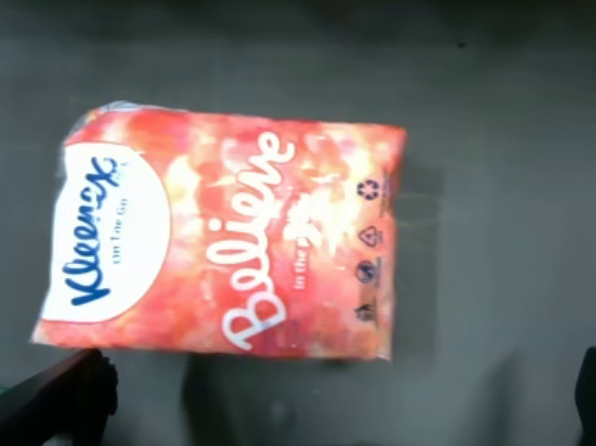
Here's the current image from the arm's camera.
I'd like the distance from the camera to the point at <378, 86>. 13.0 centimeters.
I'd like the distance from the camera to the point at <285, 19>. 13.1 centimeters.
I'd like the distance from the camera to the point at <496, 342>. 12.6 centimeters.
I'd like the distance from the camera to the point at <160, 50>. 13.2 centimeters.
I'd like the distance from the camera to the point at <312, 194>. 9.7 centimeters.
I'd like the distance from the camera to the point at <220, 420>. 12.5 centimeters.
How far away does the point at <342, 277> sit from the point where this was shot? I'd say 9.7 centimeters.
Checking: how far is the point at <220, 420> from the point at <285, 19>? That's roughly 11.1 centimeters.
